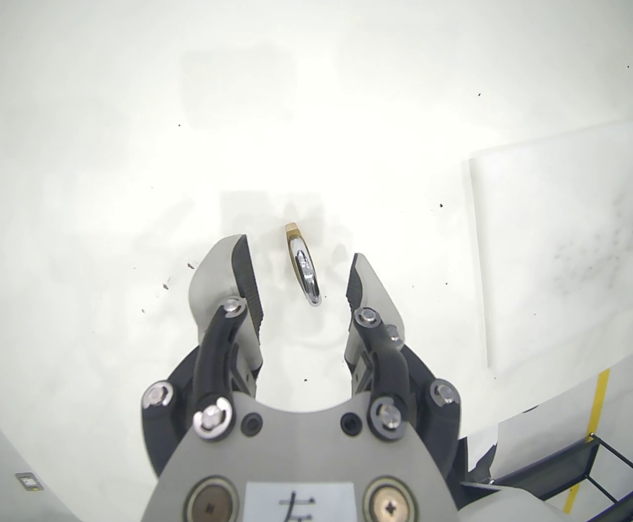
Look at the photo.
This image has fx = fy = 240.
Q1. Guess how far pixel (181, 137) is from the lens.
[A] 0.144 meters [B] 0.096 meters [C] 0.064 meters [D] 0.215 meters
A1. A

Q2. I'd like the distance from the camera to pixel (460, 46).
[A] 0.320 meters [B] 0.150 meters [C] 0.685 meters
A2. B

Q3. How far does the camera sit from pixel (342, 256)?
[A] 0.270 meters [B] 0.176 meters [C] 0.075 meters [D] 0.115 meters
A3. B

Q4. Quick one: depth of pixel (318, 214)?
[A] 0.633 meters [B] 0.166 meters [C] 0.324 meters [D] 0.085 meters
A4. B

